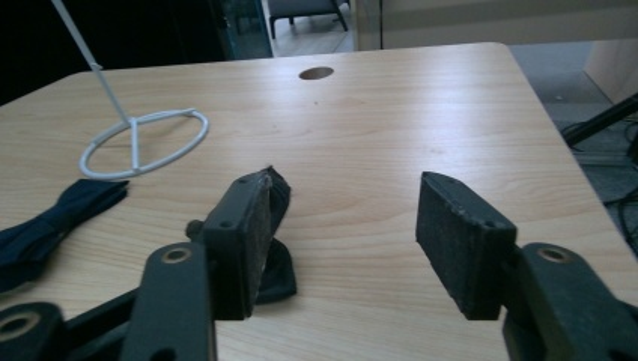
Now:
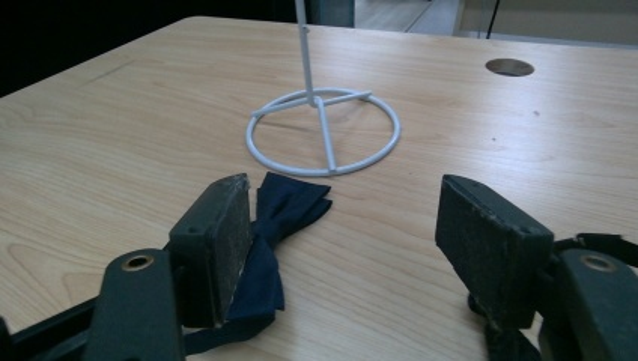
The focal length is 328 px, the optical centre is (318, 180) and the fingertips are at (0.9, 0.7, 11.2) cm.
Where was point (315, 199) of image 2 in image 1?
[104, 191]
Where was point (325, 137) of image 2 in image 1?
[133, 146]
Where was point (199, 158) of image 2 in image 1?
[36, 182]
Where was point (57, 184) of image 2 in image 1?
out of view
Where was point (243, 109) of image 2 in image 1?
[89, 139]
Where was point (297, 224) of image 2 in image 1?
[90, 210]
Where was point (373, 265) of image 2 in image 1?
[142, 227]
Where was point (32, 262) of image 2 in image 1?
out of view
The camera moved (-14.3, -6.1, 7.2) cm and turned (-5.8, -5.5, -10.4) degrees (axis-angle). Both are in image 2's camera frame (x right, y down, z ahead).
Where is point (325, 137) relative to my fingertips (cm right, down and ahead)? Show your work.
In image 1: (133, 146)
Lens distortion: small
With the camera's turn undone = (133, 146) rotated by (5.8, 5.5, 10.4) degrees = (181, 85)
Shift in x = 181 - 325 = -144 px
Pixels from centre = 181 - 318 = -137 px
Depth = (focal length * move right - pixels from centre * move ahead) / shift = (328 * (-14.3) - (-137) * 7.2) / (-144) = (-4690.4 - (-986.4)) / (-144) = -3704 / (-144) = 25.7 cm
Right of the camera = (x - centre x) * depth / focal length = (325 - 318) * 25.7 / 328 = 0.5 cm
Down from the camera = (y - centre y) * depth / focal length = (137 - 180) * 25.7 / 328 = -3.4 cm
Offset = (right, down, depth) - fingertips = (0.5, -3.4, 25.7) - (0.9, 0.7, 11.2) = (-0.4, -4.1, 14.5) cm
Between the fingers? no
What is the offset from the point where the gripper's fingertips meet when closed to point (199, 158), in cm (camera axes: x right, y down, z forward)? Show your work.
In image 1: (36, 182)
Lens distortion: small
With the camera's turn undone = (36, 182) rotated by (5.8, 5.5, 10.4) degrees = (91, 105)
Shift in x = 91 - 199 = -108 px
Pixels from centre = 91 - 318 = -227 px
Depth = (focal length * move right - pixels from centre * move ahead) / shift = (328 * (-14.3) - (-227) * 7.2) / (-108) = (-4690.4 - (-1634.4)) / (-108) = -3056 / (-108) = 28.3 cm
Right of the camera = (x - centre x) * depth / focal length = (199 - 318) * 28.3 / 328 = -10.3 cm
Down from the camera = (y - centre y) * depth / focal length = (158 - 180) * 28.3 / 328 = -1.9 cm
Offset = (right, down, depth) - fingertips = (-10.3, -1.9, 28.3) - (0.9, 0.7, 11.2) = (-11.2, -2.6, 17.1) cm
Between the fingers? no
